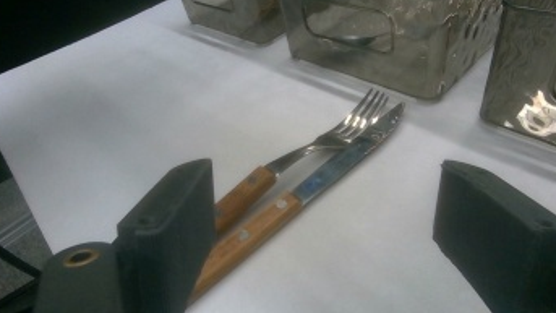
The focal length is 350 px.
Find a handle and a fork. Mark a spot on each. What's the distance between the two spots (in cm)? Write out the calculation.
Handle: at (239, 244), depth ~ 18.4 cm
Fork: at (333, 140), depth ~ 23.7 cm
Gap across the image ~ 7.9 cm
Depth gap = 23.7 - 18.4 = 5.3 cm
Straight-line distance = sqrt(gap across the image**2 + depth gap**2) = sqrt(7.9**2 + 5.3**2) = 9.5 cm
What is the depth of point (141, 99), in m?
0.328
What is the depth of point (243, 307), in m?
0.170
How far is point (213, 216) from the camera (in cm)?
9.8
